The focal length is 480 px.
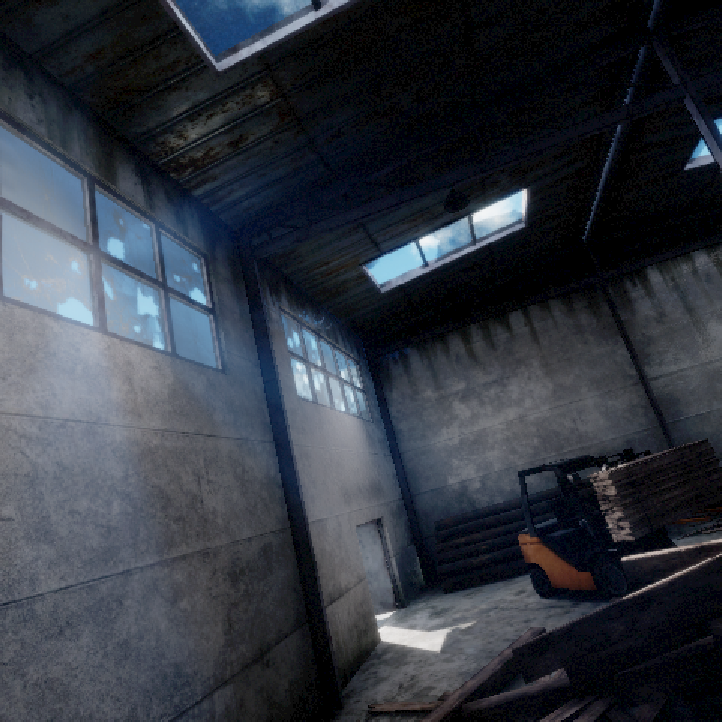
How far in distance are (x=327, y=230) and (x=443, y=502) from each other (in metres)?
9.67

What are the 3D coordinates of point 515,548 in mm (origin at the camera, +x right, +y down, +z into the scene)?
(3888, 4671, 11812)

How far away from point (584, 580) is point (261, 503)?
18.6 ft

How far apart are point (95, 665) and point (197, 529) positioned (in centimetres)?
169

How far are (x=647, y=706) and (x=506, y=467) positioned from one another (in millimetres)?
10257

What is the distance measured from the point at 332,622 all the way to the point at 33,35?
8.60m

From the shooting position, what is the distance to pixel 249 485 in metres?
6.87

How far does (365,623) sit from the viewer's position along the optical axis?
9.18 metres

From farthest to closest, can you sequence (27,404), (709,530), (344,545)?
(709,530)
(344,545)
(27,404)

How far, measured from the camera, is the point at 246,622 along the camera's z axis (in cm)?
587

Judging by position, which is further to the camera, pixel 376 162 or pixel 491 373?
pixel 491 373

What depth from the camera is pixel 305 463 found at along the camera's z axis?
888 centimetres

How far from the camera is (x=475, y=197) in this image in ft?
35.1

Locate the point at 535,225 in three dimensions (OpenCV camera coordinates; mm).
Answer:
(4892, -3786, 12969)

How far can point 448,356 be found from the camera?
1572 cm

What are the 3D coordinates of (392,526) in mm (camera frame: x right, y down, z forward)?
(890, 4414, 12966)

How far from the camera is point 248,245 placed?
900cm

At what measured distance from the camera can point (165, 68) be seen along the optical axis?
5958 mm

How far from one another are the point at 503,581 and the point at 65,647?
10.1 meters

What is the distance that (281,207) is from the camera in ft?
29.4

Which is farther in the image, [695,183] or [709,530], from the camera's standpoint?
[695,183]

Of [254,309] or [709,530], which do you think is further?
[709,530]

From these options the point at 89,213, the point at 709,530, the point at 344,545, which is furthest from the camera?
the point at 709,530
